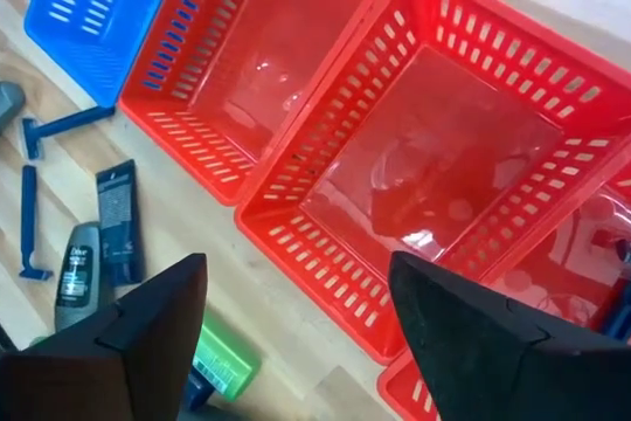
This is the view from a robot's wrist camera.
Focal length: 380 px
Query: Suppose a check flags an error unless the green bottle seen at <220, 363> sits left of the gripper from the camera's view. Would the check pass?
Result: yes
Query: Starting a slow downward pan at the top of the picture, which would a viewer see before the other: the green bottle seen at <220, 363> or the grey bottle seen at <76, 275>?
Result: the grey bottle
Query: Drawing a vertical line through the grey bottle seen at <76, 275>, how many of the green bottle seen at <220, 363> and the grey bottle seen at <76, 275> lie strictly to its left in the picture: one or none?
Result: none
Query: Turning the picture 90 degrees clockwise into portrait, which half would hold the dark pack seen at <118, 222>, the top or bottom?
Result: top
